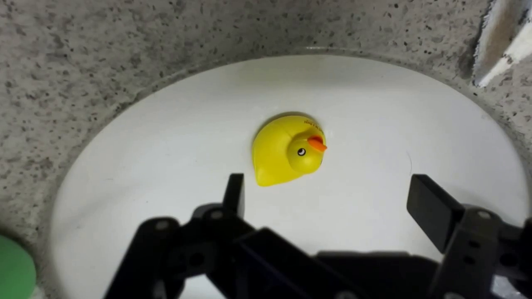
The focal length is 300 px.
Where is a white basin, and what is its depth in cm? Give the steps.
Location: (405, 128)
Endpoints: (58, 192), (509, 140)
Size in the image = sqrt((509 - 58)**2 + (192 - 140)**2) = 454 px
Physical size ~ 34.4 cm
Distance from the camera = focal length * physical size / size in the image = 300 * 34.4 / 454 = 22.7 cm
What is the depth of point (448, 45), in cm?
20.5
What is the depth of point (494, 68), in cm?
19.5
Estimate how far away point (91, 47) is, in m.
0.194
